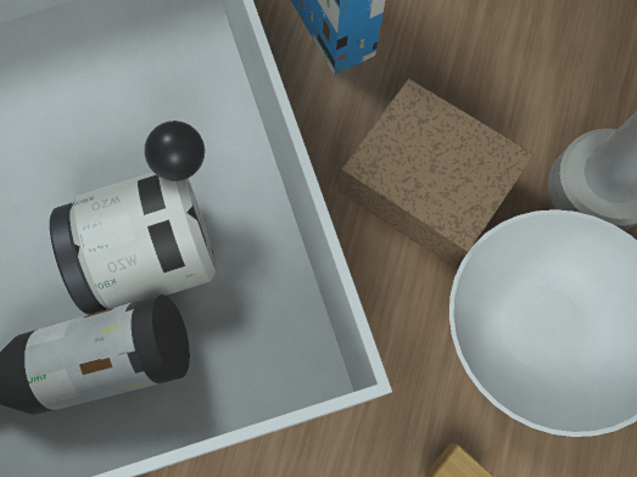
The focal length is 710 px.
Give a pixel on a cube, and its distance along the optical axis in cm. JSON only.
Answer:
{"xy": [458, 476], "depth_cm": 47.9}

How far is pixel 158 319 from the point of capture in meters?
0.454

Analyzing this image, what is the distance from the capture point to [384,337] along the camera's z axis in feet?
1.742

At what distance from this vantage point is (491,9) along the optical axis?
0.601 m

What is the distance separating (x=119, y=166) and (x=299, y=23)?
0.192 meters

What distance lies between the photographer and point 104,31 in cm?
58.9

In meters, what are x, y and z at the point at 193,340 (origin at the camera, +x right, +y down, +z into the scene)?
(-0.094, 0.076, 0.525)

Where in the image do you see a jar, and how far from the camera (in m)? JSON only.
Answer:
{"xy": [130, 242], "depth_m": 0.455}

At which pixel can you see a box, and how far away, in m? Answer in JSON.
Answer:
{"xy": [432, 172], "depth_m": 0.507}

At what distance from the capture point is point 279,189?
1.823 feet

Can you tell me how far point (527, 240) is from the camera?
525 millimetres

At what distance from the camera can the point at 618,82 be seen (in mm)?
585

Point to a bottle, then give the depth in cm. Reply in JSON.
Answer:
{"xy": [83, 359], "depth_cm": 44.7}

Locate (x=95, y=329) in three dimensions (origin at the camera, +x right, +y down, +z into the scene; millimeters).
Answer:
(-145, 59, 453)

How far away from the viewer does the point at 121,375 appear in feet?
1.469

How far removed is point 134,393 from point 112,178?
170 mm

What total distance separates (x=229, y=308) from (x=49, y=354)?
0.447ft
